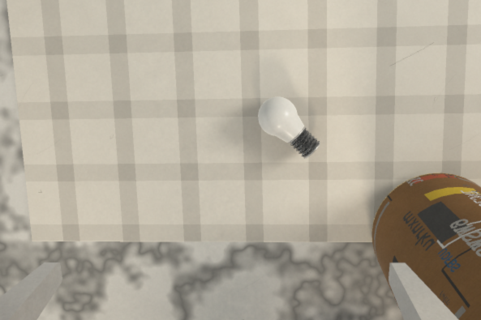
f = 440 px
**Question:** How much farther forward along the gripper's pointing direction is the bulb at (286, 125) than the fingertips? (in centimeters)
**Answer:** 10.8cm forward.

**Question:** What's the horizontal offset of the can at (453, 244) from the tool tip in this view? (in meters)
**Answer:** Best guess: 0.076m right.

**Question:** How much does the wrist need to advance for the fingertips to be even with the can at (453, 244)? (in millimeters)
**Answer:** 41mm ahead.

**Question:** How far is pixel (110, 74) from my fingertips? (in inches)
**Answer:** It's 6.0in.

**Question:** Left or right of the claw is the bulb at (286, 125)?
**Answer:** From what I can see, right.

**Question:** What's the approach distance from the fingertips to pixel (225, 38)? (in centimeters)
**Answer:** Approximately 13.3cm.

